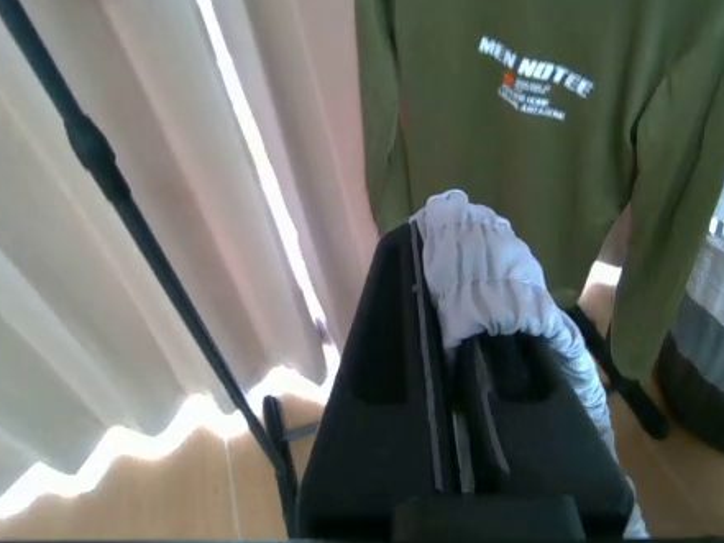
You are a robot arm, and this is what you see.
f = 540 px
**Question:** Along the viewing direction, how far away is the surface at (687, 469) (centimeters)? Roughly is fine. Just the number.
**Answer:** 101

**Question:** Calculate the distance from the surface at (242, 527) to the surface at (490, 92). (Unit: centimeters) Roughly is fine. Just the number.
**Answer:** 96

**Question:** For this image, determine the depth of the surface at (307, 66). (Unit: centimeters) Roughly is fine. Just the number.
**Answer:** 74

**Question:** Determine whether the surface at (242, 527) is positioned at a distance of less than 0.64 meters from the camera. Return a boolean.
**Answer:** False

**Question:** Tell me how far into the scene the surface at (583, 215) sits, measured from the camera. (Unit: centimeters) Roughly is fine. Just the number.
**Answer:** 70

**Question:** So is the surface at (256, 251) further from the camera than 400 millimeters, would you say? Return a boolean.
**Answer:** True

